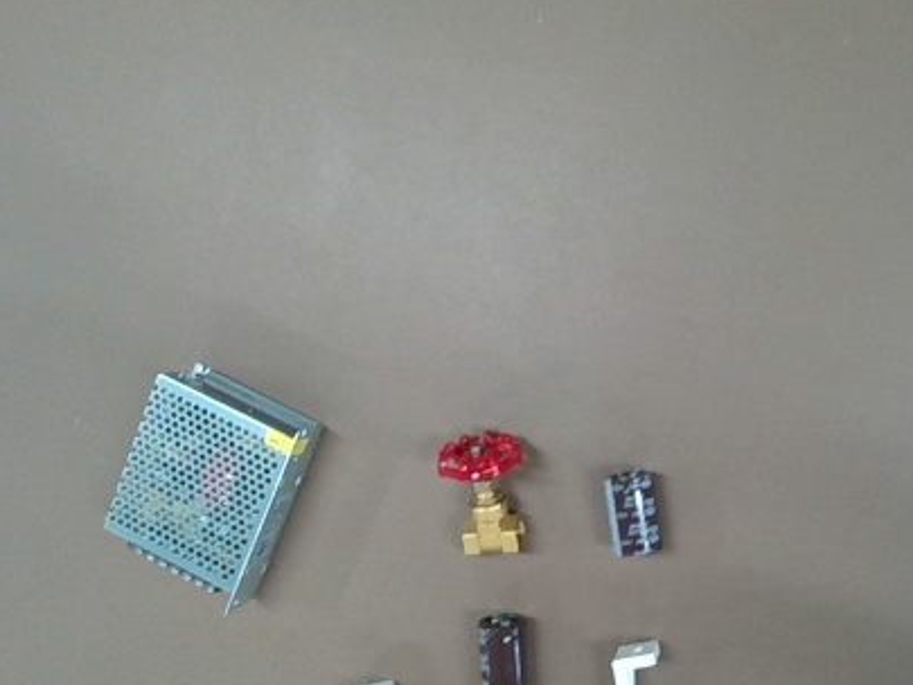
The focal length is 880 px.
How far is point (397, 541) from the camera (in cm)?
56.6
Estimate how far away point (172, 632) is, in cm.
60.2
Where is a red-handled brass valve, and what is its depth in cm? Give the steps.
Pixel: (479, 458)
Edges: (481, 433), (481, 553)
Apparent size = 553 - 433 = 120 px
True size ≈ 7.3 cm
Depth = focal length · true size / apparent size = 880 · 7.3 / 120 = 53.5 cm
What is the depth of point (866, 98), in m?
0.491
